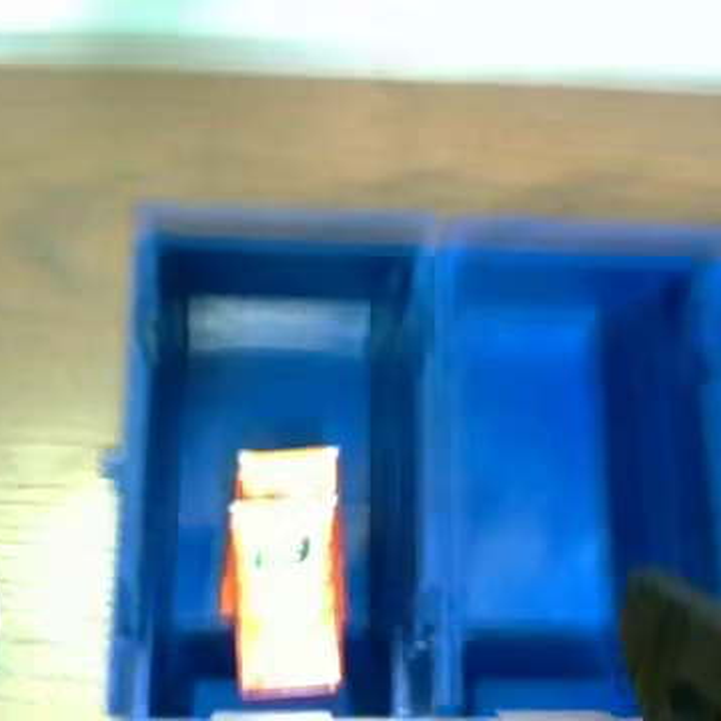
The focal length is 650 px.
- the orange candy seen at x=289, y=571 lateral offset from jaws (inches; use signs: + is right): -0.3
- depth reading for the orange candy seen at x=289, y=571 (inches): 8.7
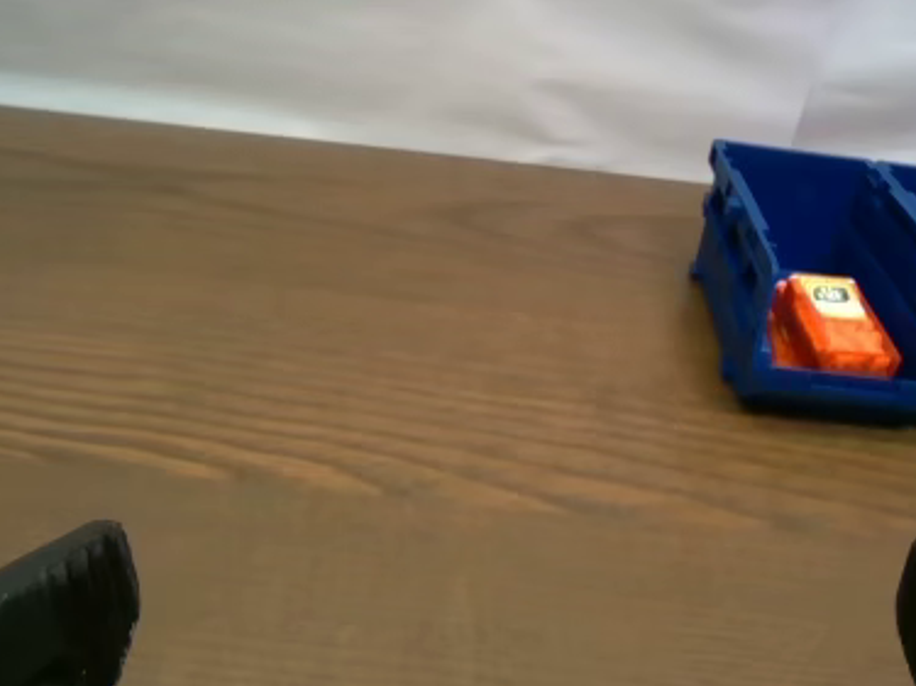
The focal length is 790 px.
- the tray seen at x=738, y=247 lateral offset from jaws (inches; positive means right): 4.1
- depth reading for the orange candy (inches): 14.7
